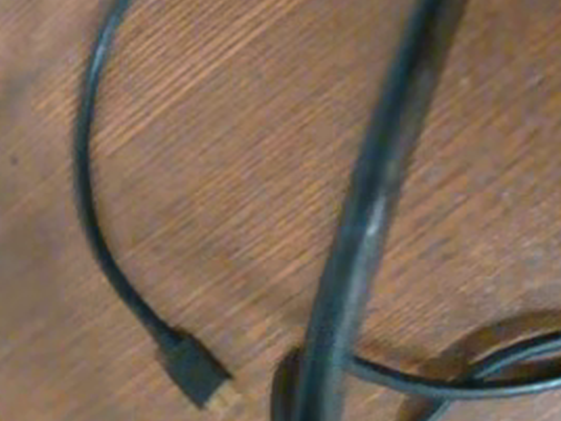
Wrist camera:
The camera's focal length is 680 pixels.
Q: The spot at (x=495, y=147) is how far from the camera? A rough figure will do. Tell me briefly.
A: About 23 centimeters.
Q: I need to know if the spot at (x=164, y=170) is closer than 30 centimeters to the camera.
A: yes
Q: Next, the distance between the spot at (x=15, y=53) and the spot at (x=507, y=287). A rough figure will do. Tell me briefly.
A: Approximately 20 centimeters.
